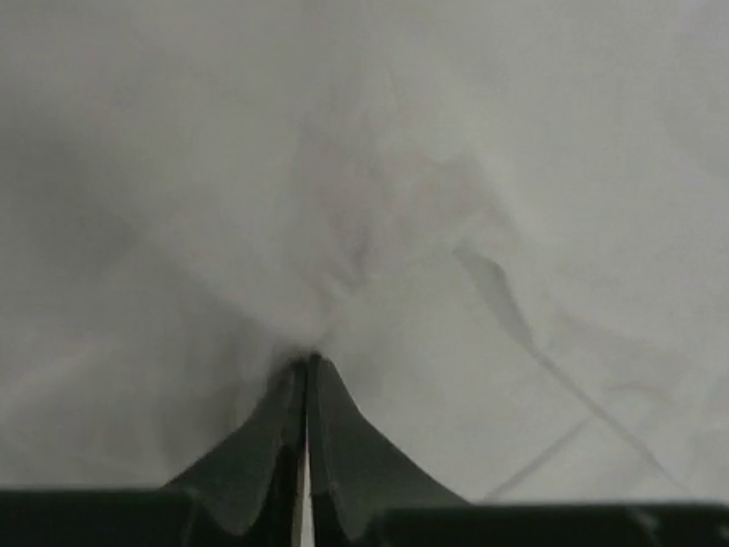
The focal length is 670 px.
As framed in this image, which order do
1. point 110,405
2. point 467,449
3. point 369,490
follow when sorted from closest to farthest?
point 369,490
point 110,405
point 467,449

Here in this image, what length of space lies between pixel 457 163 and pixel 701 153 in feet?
0.193

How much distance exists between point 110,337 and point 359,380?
0.056 m

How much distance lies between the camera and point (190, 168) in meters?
0.133

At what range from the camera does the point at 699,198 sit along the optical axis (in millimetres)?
162

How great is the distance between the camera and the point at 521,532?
0.033m

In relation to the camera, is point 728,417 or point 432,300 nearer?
point 432,300

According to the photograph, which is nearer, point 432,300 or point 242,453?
point 242,453

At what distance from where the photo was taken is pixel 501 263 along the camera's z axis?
0.507 ft

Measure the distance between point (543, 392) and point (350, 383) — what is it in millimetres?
49

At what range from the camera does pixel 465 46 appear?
0.140 metres

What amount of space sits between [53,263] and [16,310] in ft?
0.043

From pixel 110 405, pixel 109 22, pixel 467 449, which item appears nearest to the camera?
pixel 109 22

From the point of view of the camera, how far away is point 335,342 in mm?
150

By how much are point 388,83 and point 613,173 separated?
5.7 centimetres

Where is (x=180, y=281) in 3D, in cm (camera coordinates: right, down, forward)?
(-3.9, 0.2, 13.9)

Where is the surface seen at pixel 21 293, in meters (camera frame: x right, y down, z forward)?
(-0.071, 0.004, 0.132)

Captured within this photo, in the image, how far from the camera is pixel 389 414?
158mm

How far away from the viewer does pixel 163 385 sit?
144 mm

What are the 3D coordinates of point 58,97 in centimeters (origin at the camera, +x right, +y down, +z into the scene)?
(-5.9, -3.4, 12.4)

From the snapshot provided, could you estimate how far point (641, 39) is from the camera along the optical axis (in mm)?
148

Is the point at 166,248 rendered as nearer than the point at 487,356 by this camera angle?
Yes
